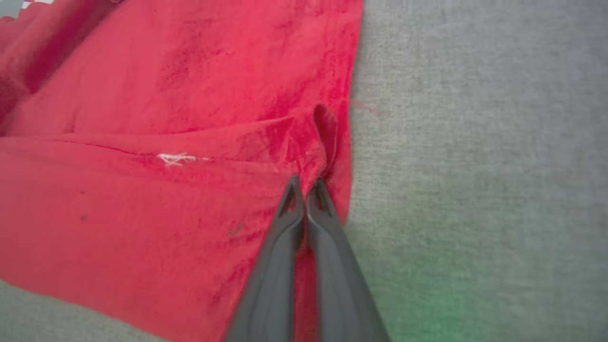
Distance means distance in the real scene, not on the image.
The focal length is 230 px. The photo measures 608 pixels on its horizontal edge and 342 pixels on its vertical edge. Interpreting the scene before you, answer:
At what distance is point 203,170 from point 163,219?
0.093 feet

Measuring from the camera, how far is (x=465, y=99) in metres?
0.098

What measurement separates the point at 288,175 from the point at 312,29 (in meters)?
0.080

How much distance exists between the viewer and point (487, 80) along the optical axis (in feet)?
0.325

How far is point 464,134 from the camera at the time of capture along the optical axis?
94 mm

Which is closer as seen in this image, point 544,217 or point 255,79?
point 544,217

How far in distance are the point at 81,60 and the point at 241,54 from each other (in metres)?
0.141

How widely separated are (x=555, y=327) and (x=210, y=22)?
212 millimetres

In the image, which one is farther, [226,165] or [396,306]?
[226,165]

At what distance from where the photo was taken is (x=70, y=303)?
10.5 cm

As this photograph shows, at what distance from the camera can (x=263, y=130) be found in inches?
4.09

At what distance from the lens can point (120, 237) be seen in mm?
106

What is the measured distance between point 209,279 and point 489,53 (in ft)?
0.518

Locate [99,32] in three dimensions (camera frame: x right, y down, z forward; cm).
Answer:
(-16.1, -10.6, 17.4)

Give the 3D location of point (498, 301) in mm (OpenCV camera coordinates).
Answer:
(67, 46, 76)

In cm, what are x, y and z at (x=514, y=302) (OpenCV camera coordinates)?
(7.2, 4.6, 7.5)

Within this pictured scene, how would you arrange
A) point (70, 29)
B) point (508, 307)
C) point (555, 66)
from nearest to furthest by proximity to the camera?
1. point (508, 307)
2. point (555, 66)
3. point (70, 29)

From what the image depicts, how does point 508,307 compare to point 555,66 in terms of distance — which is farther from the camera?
point 555,66

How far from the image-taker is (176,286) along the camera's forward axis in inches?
3.72

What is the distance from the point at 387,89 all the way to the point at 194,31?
11.9cm

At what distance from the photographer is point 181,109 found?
12.3 centimetres

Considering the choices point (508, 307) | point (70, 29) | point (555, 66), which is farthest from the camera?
point (70, 29)

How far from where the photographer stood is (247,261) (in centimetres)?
9.2
